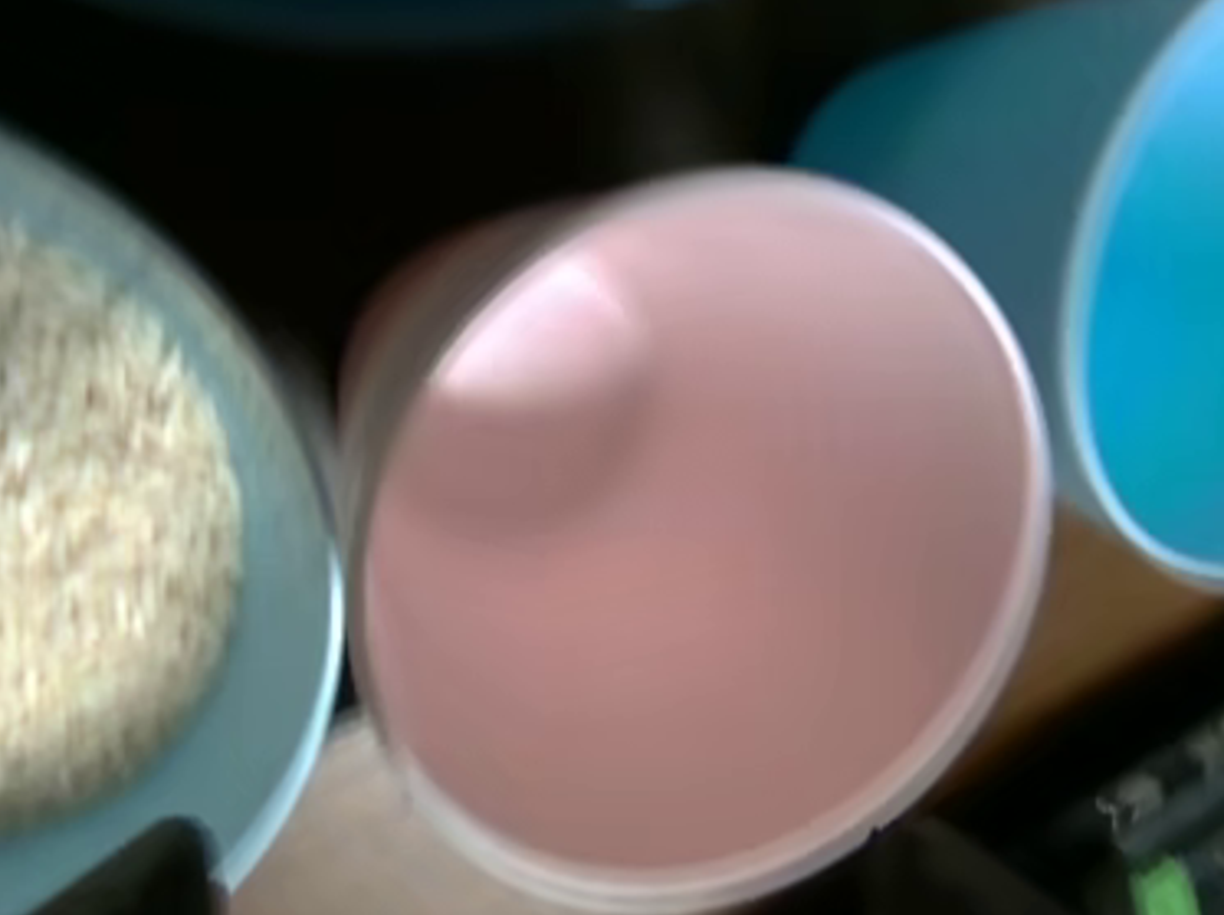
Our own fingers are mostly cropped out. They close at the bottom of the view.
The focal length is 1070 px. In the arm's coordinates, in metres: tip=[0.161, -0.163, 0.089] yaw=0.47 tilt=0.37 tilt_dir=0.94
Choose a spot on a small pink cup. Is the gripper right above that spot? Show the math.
Small pink cup: pixel (730, 690)
Spot straight below the gripper: (368, 548)
Error right in the picture ≈ 0.040 m
Error up in the picture ≈ -0.007 m
Picture right, in the arm's axes = (cos(yaw), sin(yaw)) = (cos(0.47), sin(0.47)) = (0.892, 0.453)
Picture up, in the arm's axes = (-sin(yaw), cos(yaw)) = (-0.453, 0.892)
Move = error right · picture right + error up · picture up = 0.040 · (0.892, 0.453) + (-0.007) · (-0.453, 0.892) = (0.039, 0.012) m
Goal = tip + move = (0.161, -0.163) + (0.039, 0.012) = (0.200, -0.151) m
Length of the move = √(0.039² + 0.012²) = 0.041 m
Lined up (within 0.02 m)? 0.041 ≥ 0.02, so no
